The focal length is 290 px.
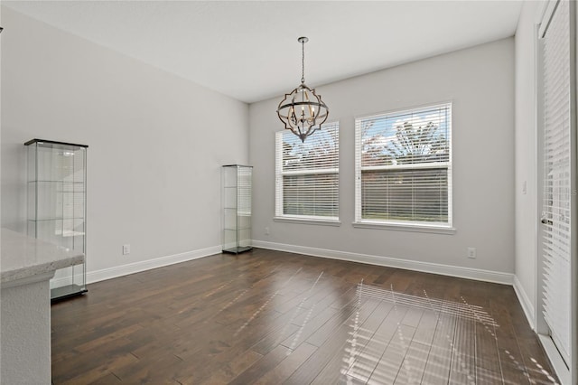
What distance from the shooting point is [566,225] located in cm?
163

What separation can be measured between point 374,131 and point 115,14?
3.49 m

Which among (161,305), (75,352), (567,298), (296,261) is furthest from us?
(296,261)

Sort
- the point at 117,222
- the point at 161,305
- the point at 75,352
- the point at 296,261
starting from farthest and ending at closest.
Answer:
the point at 296,261 → the point at 117,222 → the point at 161,305 → the point at 75,352

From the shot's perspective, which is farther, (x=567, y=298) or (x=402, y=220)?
(x=402, y=220)

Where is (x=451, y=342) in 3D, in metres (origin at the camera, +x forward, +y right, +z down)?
(2.13, 1.18, 1.09)

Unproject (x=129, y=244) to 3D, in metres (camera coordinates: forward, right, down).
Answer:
(3.90, -2.13, 0.69)

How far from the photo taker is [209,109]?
5.06 meters

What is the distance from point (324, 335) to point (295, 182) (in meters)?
3.38

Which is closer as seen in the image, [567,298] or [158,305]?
[567,298]

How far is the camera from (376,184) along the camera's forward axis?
173 inches

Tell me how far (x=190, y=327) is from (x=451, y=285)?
2.87 m

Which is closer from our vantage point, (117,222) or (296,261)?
(117,222)

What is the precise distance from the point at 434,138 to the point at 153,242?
4162mm

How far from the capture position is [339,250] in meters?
4.68

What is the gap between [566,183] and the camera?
1660 millimetres

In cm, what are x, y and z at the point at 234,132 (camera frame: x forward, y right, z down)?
(556, -104, -114)

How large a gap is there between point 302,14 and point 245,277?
306cm

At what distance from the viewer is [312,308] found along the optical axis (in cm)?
274

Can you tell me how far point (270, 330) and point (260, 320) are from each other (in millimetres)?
200

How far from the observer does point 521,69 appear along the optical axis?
294 centimetres

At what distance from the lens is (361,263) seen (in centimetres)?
438

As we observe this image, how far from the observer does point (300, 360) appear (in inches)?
74.8
